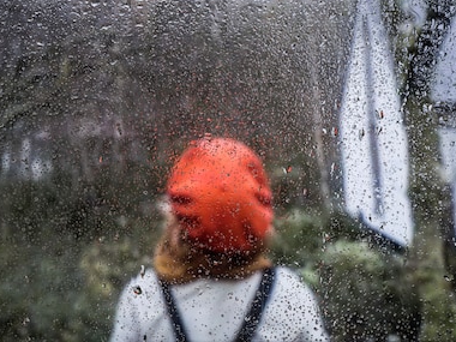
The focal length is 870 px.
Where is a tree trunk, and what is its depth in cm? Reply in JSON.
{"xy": [431, 227], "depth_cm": 389.8}
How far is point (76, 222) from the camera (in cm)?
386.1
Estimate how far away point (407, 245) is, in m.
3.886
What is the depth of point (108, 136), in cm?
388.2
